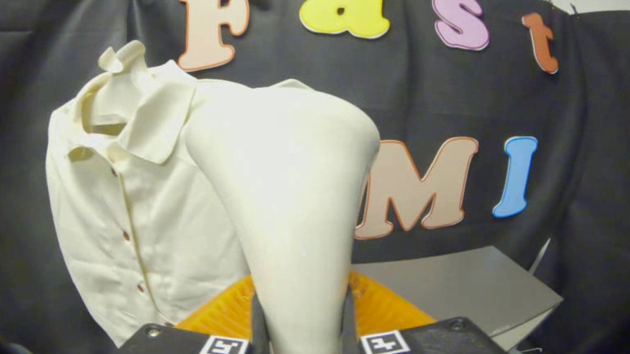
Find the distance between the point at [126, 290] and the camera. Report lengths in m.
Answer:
0.294 m
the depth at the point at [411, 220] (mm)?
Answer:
686 mm
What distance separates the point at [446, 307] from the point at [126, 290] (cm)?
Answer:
50.9 cm
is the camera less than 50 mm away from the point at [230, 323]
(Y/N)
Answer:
N
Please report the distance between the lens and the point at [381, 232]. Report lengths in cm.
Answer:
69.6 cm
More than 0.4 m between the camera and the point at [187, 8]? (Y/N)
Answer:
Y
